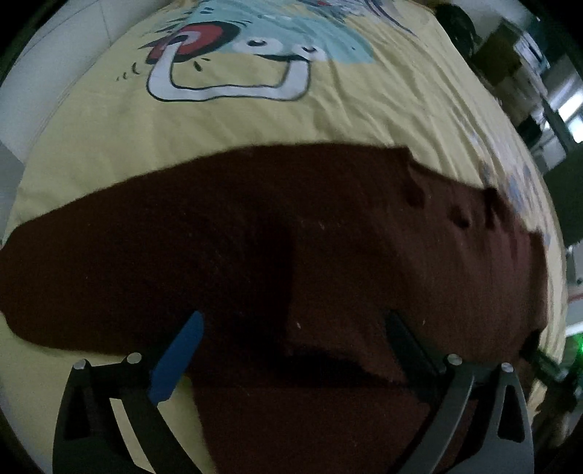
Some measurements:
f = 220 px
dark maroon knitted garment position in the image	(277, 248)
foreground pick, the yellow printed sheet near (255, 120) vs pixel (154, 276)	pixel (154, 276)
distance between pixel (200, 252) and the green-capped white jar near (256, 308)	green-capped white jar not found
